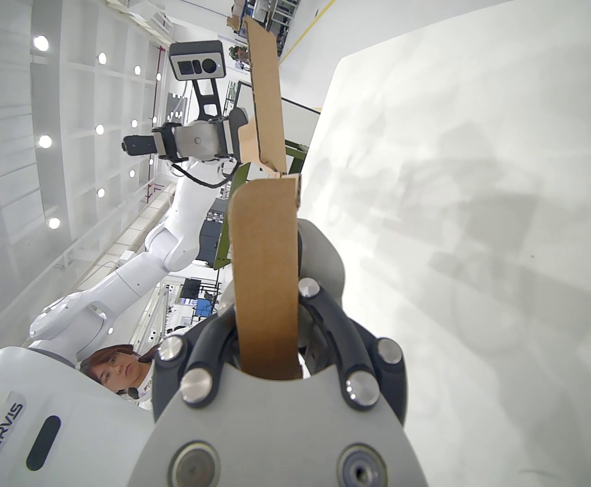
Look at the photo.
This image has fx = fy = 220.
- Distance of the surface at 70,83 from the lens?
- 334.4 cm
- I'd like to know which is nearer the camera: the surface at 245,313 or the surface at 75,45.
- the surface at 245,313
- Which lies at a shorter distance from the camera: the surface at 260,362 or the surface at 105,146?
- the surface at 260,362
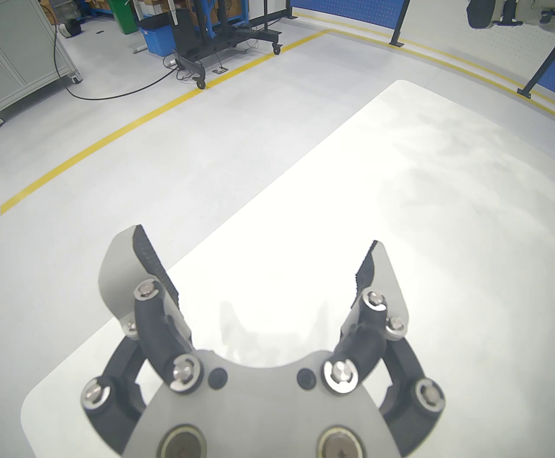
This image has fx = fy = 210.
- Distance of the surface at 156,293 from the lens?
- 8.1 cm
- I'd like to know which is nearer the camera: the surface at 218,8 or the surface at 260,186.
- the surface at 260,186
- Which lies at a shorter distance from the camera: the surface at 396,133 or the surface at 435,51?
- the surface at 396,133
